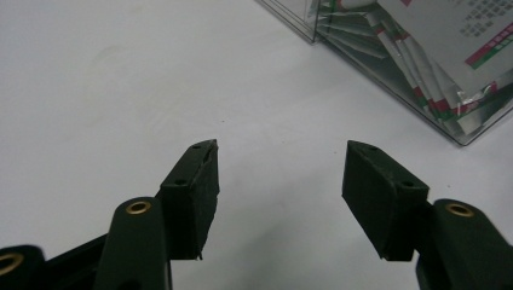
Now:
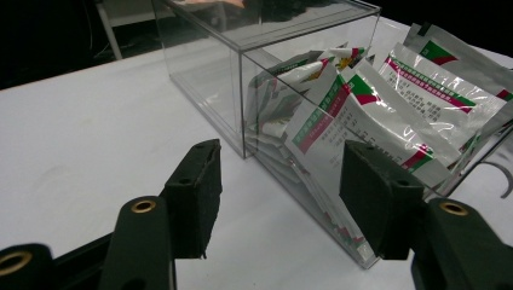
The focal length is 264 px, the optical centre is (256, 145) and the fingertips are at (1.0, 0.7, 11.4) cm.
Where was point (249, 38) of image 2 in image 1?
out of view
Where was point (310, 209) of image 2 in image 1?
[394, 88]
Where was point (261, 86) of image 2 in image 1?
out of view
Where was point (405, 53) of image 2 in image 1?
out of view
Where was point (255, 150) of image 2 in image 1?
[327, 32]
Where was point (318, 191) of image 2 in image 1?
[414, 59]
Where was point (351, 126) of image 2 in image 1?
out of view
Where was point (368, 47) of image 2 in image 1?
out of view
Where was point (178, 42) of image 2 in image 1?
out of view
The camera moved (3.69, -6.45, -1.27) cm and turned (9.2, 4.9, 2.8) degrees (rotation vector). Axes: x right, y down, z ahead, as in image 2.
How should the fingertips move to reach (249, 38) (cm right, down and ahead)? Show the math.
Match in image 1: out of view, so can't triangulate
Depth by eye: about 18.9 cm
Right of the camera = (x - centre x) * depth / focal length = (249 - 256) * 18.9 / 264 = -0.5 cm
Down from the camera = (y - centre y) * depth / focal length = (38 - 145) * 18.9 / 264 = -7.7 cm
Offset = (right, down, depth) - fingertips = (-0.5, -7.7, 18.9) - (1.0, 0.7, 11.4) = (-1.5, -8.4, 7.5) cm
Between the fingers? no
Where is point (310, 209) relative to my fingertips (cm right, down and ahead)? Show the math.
Match in image 1: (394, 88)
Lens distortion: small
Corrected for the turn = (394, 88) rotated by (-9.2, -4.9, -2.8) degrees = (362, 127)
Disparity in y = 127 - 209 = -82 px
Pixels from centre = 127 - 145 = -18 px
Depth = (focal length * move down - pixels from centre * move ahead) / disparity = (264 * (-6.45) - (-18) * (-1.27)) / (-82) = (-1702.8 - 22.86) / (-82) = -1725.66 / (-82) = 21.0 cm
Right of the camera = (x - centre x) * depth / focal length = (310 - 256) * 21.0 / 264 = 4.3 cm
Down from the camera = (y - centre y) * depth / focal length = (209 - 145) * 21.0 / 264 = 5.1 cm
Offset = (right, down, depth) - fingertips = (4.3, 5.1, 21.0) - (1.0, 0.7, 11.4) = (3.3, 4.4, 9.6) cm
Between the fingers? no
